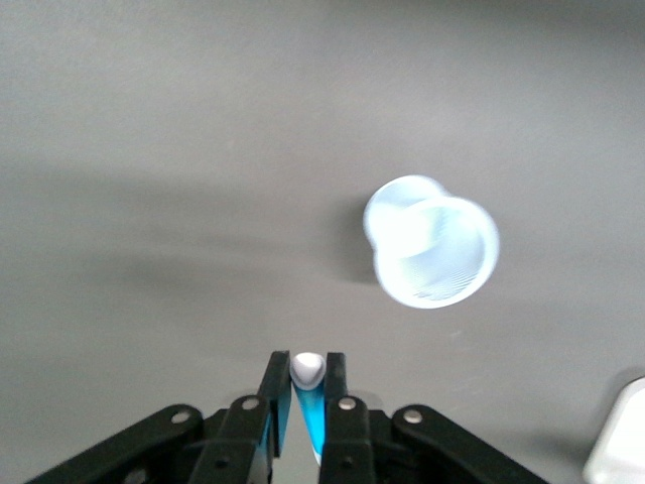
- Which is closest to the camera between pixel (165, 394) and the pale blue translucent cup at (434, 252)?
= pale blue translucent cup at (434, 252)
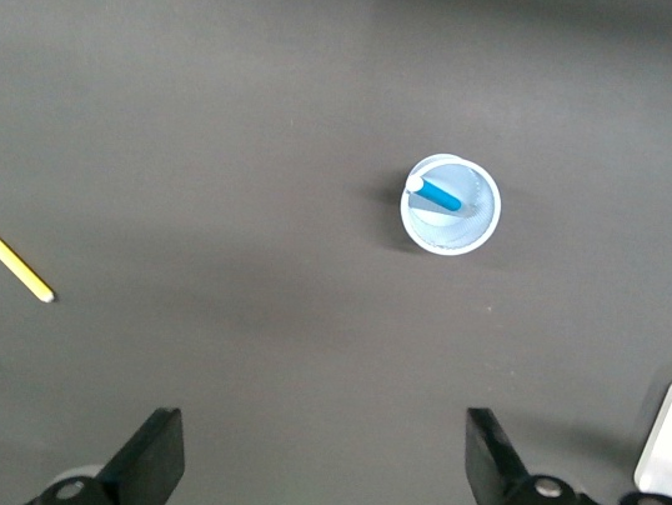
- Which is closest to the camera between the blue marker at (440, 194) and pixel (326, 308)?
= blue marker at (440, 194)
